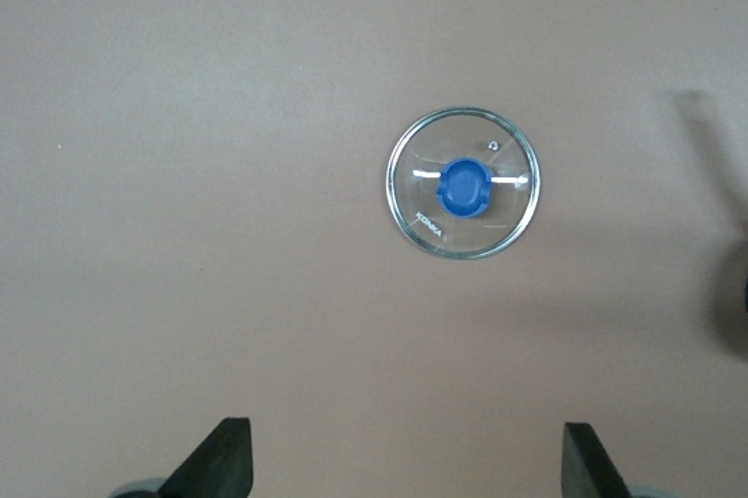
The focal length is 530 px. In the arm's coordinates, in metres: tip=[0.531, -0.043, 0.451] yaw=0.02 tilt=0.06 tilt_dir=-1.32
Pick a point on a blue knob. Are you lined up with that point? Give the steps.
Blue knob: pixel (466, 179)
Going straight down, the gripper lands at: (427, 251)
Offset right in the image ≈ 0.043 m
Offset up in the image ≈ 0.081 m
Image right, in the arm's axes = (cos(yaw), sin(yaw)) = (cos(0.02), sin(0.02)) = (1.000, 0.020)
Image up, in the arm's axes = (-sin(yaw), cos(yaw)) = (-0.020, 1.000)
Move = offset right · image right + offset up · image up = 0.043 · (1.000, 0.020) + 0.081 · (-0.020, 1.000) = (0.041, 0.082) m
Goal = tip + move = (0.531, -0.043) + (0.041, 0.082) = (0.572, 0.039) m
Distance to move = √(0.041² + 0.082²) = 0.092 m
Lined up (within 0.02 m)? 0.092 ≥ 0.02, so no
